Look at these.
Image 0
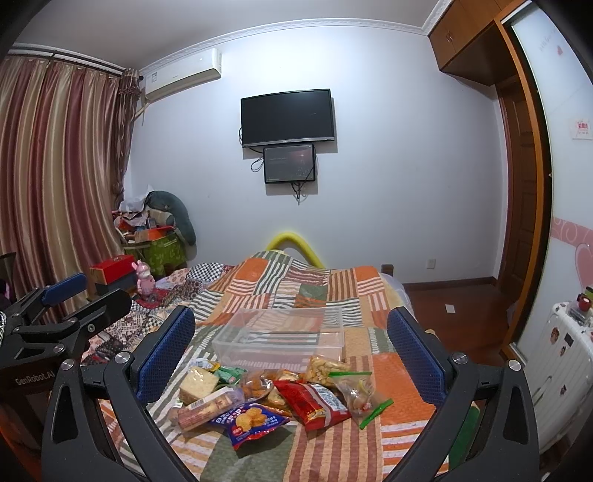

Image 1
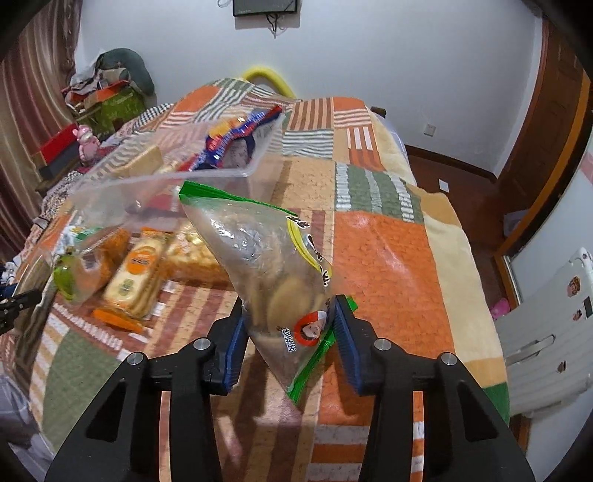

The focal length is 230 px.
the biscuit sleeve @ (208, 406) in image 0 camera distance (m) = 0.3
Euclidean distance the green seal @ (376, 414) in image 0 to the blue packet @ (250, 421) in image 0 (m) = 0.2
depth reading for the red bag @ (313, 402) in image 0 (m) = 0.3
